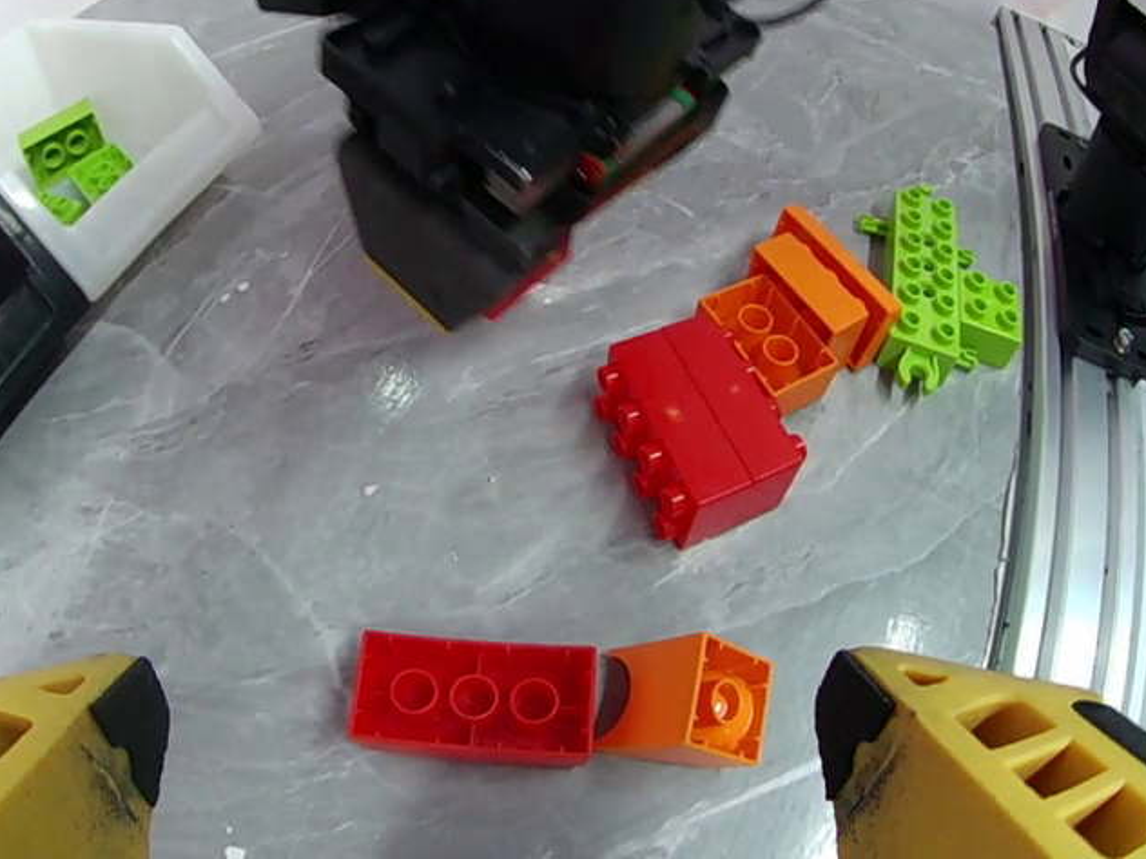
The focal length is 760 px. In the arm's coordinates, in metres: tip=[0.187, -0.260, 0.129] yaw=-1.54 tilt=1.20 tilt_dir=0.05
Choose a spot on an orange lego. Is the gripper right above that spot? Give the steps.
Orange lego: pixel (693, 696)
Spot straight below the gripper: (521, 792)
Gap right in the image ≈ 0.044 m
Gap up in the image ≈ 0.019 m
Image right, in the arm's axes = (cos(yaw), sin(yaw)) = (cos(-1.54), sin(-1.54)) = (0.031, -1.000)
Image up, in the arm's axes = (-sin(yaw), cos(yaw)) = (1.000, 0.031)
Move = gap right × image right + gap up × image up = 0.044 × (0.031, -1.000) + 0.019 × (1.000, 0.031) = (0.020, -0.043) m
New position = tip + move = (0.187, -0.260) + (0.020, -0.043) = (0.207, -0.303) m
Distance to move = √(0.020² + (-0.043)²) = 0.047 m
Lined up (within 0.02 m)? 0.047 ≥ 0.02, so no
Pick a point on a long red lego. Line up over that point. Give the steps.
Long red lego: pixel (470, 694)
Spot straight below the gripper: (521, 792)
Gap right in the image ≈ -0.013 m
Gap up in the image ≈ 0.025 m
Image right, in the arm's axes = (cos(yaw), sin(yaw)) = (cos(-1.54), sin(-1.54)) = (0.031, -1.000)
Image up, in the arm's axes = (-sin(yaw), cos(yaw)) = (1.000, 0.031)
Move = gap right × image right + gap up × image up = -0.013 × (0.031, -1.000) + 0.025 × (1.000, 0.031) = (0.025, 0.014) m
New position = tip + move = (0.187, -0.260) + (0.025, 0.014) = (0.212, -0.246) m
Distance to move = √(0.025² + 0.014²) = 0.029 m
Lined up already (within 0.02 m)? 0.029 ≥ 0.02, so no
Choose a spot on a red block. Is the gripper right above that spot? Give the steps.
Red block: pixel (699, 426)
Spot straight below the gripper: (521, 792)
Gap right in the image ≈ 0.055 m
Gap up in the image ≈ 0.101 m
Image right, in the arm's axes = (cos(yaw), sin(yaw)) = (cos(-1.54), sin(-1.54)) = (0.031, -1.000)
Image up, in the arm's axes = (-sin(yaw), cos(yaw)) = (1.000, 0.031)
Move = gap right × image right + gap up × image up = 0.055 × (0.031, -1.000) + 0.101 × (1.000, 0.031) = (0.103, -0.052) m
New position = tip + move = (0.187, -0.260) + (0.103, -0.052) = (0.290, -0.312) m
Distance to move = √(0.103² + (-0.052)²) = 0.115 m
Lined up (within 0.02 m)? 0.115 ≥ 0.02, so no
